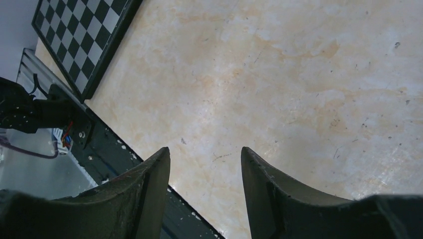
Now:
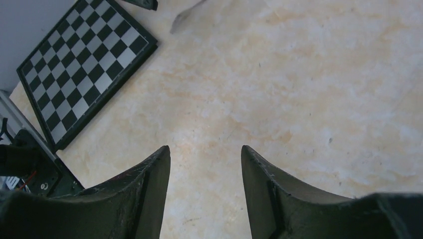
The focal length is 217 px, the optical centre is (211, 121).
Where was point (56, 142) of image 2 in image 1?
[81, 91]
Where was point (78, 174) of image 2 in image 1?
[108, 121]
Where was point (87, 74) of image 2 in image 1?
[94, 14]
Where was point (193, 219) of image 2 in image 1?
[223, 155]
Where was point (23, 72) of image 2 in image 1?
[37, 25]
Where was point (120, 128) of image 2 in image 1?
[138, 69]
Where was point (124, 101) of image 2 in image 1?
[137, 38]
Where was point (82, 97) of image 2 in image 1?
[94, 41]
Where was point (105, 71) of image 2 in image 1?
[110, 6]
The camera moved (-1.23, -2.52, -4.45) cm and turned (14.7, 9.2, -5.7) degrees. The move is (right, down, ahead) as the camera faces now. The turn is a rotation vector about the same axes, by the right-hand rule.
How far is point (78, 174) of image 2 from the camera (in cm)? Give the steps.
In image 1: (108, 121)
Lens distortion: small
Corrected for the turn = (108, 121) rotated by (-14.7, -9.2, 5.7) degrees = (55, 167)
Parallax in x = 55 - 78 = -23 px
Pixels from centre = 55 - 211 = -156 px
Depth = (focal length * move right - pixels from centre * move ahead) / parallax = (217 * (-1.23) - (-156) * (-4.45)) / (-23) = (-266.91 - 694.2) / (-23) = -961.11 / (-23) = 41.8 cm
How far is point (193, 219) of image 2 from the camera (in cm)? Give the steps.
In image 1: (223, 155)
Lens distortion: small
Corrected for the turn = (223, 155) rotated by (-14.7, -9.2, 5.7) degrees = (181, 216)
Parallax in x = 181 - 193 = -12 px
Pixels from centre = 181 - 211 = -30 px
Depth = (focal length * move right - pixels from centre * move ahead) / parallax = (217 * (-1.23) - (-30) * (-4.45)) / (-12) = (-266.91 - 133.5) / (-12) = -400.41 / (-12) = 33.4 cm
